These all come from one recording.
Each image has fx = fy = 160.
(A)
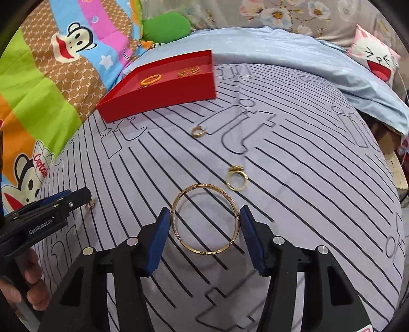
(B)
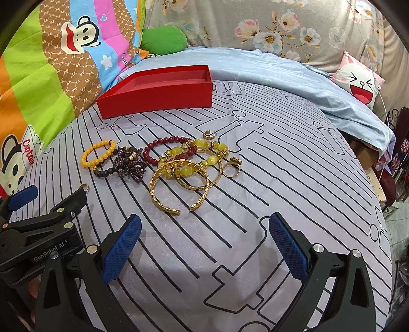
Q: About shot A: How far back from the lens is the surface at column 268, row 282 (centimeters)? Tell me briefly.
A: About 9 centimetres from the camera.
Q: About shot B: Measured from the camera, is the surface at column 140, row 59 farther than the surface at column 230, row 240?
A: yes
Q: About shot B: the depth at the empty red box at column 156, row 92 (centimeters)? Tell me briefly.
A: About 25 centimetres from the camera.
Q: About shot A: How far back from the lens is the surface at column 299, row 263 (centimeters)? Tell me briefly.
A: Looks like 6 centimetres.
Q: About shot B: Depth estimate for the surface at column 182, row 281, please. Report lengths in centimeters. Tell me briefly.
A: I'd say 10 centimetres.
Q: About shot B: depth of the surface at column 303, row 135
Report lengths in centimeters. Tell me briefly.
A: Its depth is about 23 centimetres.
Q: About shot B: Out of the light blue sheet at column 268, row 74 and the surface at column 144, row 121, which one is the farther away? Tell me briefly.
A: The light blue sheet at column 268, row 74, it's more distant.
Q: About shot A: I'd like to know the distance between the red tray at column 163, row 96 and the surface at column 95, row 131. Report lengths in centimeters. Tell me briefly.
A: I get 18 centimetres.
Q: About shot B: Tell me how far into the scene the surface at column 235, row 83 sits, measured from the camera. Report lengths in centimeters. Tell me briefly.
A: Close to 41 centimetres.
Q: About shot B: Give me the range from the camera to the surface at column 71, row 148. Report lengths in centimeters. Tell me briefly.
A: 21 centimetres or so.
